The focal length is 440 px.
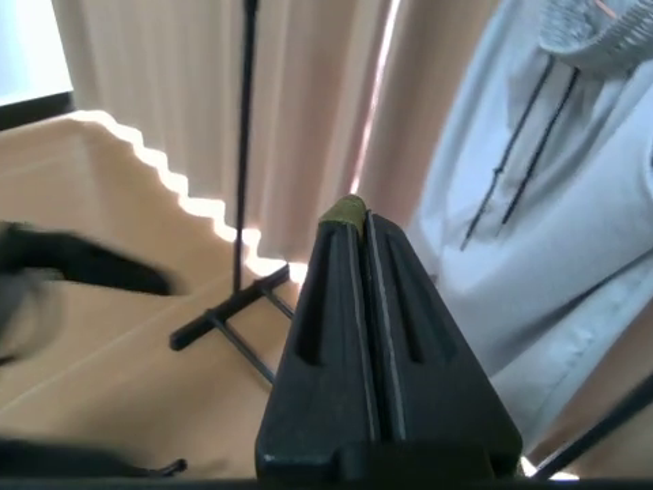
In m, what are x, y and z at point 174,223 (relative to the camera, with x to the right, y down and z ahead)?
(-0.489, -0.067, 1.417)

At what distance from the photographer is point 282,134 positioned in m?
1.016

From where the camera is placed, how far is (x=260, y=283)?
1.251 metres

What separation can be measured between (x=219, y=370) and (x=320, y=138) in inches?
23.79

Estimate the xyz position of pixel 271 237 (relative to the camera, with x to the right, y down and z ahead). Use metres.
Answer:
(-0.157, -0.020, 1.261)

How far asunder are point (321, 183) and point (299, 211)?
0.124 m

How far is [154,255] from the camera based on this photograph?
1.314 metres

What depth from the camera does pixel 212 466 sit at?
0.893m

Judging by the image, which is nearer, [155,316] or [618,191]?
[618,191]

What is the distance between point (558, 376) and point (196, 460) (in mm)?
787

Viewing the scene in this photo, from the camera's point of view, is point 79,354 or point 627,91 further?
point 79,354

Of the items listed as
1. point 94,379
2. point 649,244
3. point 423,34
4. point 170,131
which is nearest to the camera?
point 649,244

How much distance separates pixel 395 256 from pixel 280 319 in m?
1.101

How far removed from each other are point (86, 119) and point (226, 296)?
1167 millimetres

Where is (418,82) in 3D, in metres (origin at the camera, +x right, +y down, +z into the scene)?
(0.156, -0.276, 0.748)

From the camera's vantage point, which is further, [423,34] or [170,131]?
[170,131]

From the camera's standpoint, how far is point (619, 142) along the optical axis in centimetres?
25.2

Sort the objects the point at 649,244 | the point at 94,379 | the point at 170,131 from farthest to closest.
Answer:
1. the point at 170,131
2. the point at 94,379
3. the point at 649,244

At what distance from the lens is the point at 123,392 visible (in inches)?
38.85

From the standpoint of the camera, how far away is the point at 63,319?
111.8cm

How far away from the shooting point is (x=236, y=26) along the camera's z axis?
964 millimetres

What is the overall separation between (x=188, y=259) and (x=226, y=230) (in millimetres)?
161

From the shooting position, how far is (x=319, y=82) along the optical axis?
3.088 ft
